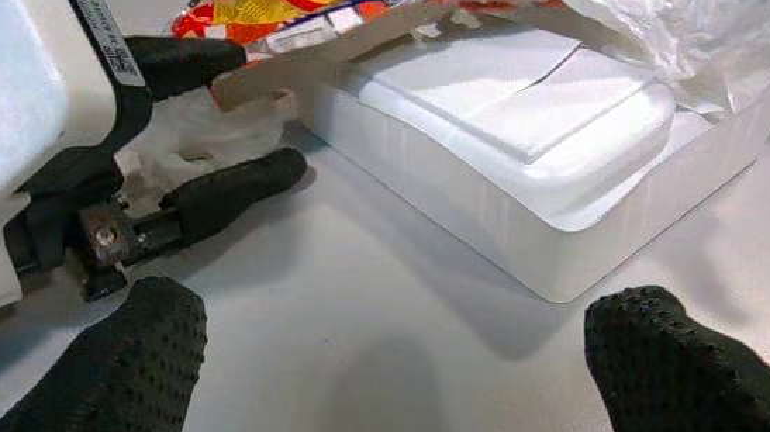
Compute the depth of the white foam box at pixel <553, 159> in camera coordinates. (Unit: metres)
It's roughly 0.153 metres from the lens.
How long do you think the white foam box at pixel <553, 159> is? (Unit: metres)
It measures roughly 0.147 metres.
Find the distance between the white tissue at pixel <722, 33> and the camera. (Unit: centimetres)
Somewhere near 15.8 centimetres.
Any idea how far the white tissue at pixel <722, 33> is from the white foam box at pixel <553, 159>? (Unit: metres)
I'd say 0.061 metres.
